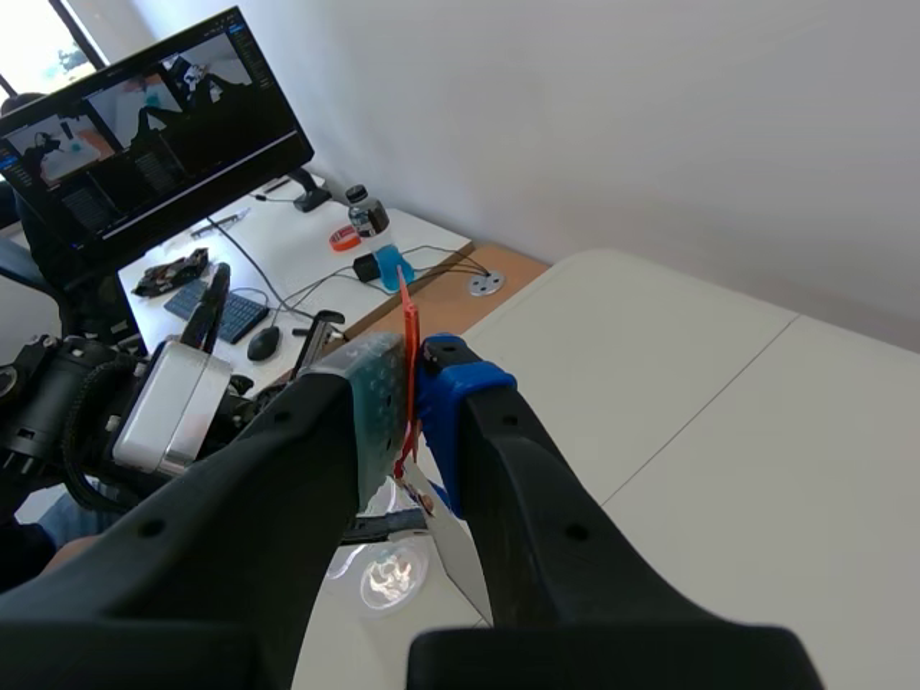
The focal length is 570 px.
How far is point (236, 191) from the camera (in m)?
1.40
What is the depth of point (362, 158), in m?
1.48
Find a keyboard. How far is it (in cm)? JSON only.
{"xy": [240, 316], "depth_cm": 128.2}
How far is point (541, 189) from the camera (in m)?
0.95
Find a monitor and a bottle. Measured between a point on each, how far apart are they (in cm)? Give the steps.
Monitor: at (151, 143), depth ≈ 126.4 cm
Bottle: at (368, 216), depth ≈ 106.7 cm
Offset in the image plane ≈ 57.3 cm
Depth offset = 126.4 - 106.7 = 19.7 cm
Distance = sqrt(offset in the image plane^2 + depth offset^2) = sqrt(57.3^2 + 19.7^2) = 60.6 cm
